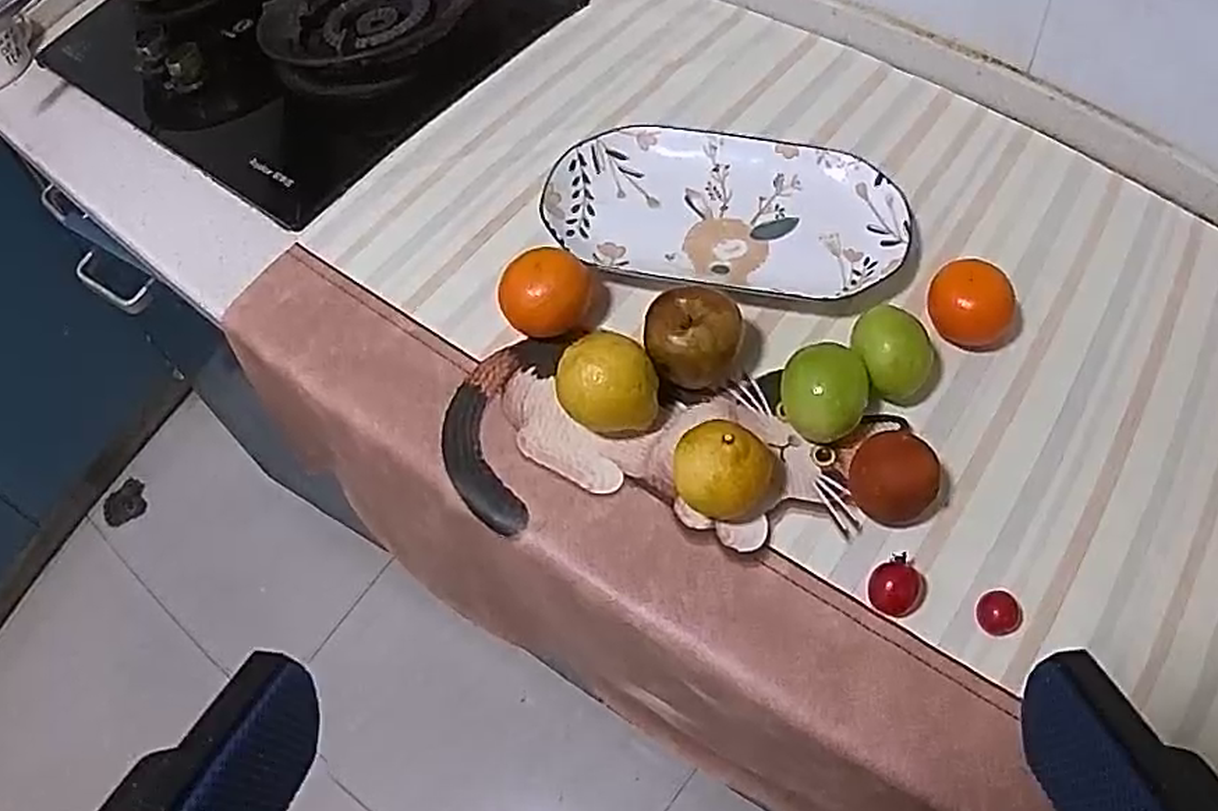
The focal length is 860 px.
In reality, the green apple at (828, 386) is 56 mm wide.
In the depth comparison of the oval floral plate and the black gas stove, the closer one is the oval floral plate.
